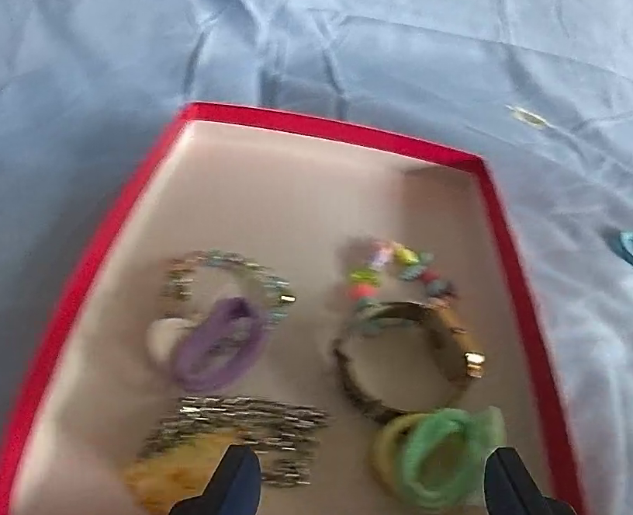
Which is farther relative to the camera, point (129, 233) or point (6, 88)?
point (6, 88)

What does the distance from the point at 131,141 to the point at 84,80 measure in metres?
0.13

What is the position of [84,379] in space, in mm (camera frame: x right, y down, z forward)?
(-98, 47, 179)

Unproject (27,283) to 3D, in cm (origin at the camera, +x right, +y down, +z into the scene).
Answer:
(-15.5, 0.7, 22.3)

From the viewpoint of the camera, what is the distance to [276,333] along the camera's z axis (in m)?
0.21

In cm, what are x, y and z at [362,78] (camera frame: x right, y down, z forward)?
(3.9, -16.9, 42.9)

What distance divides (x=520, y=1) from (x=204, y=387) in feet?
1.75

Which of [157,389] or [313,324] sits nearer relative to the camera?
[157,389]

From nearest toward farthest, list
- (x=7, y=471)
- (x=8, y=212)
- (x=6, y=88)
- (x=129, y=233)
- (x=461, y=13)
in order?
(x=7, y=471) → (x=129, y=233) → (x=8, y=212) → (x=6, y=88) → (x=461, y=13)

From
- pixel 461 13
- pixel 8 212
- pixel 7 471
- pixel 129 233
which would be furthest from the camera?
pixel 461 13

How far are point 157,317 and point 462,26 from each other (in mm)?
446

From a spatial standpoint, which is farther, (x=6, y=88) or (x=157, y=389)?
(x=6, y=88)

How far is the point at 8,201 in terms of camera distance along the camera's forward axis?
276 mm

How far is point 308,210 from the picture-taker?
0.931ft

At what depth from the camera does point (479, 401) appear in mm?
197

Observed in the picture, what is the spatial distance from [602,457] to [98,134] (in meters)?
0.40

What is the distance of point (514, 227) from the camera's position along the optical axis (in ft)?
1.01

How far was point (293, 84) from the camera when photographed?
411 millimetres

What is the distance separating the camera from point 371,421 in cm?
18.5

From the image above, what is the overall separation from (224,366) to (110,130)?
0.26 meters

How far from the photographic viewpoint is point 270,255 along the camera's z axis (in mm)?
250

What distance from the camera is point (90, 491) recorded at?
0.14 meters

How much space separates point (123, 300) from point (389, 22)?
397 millimetres
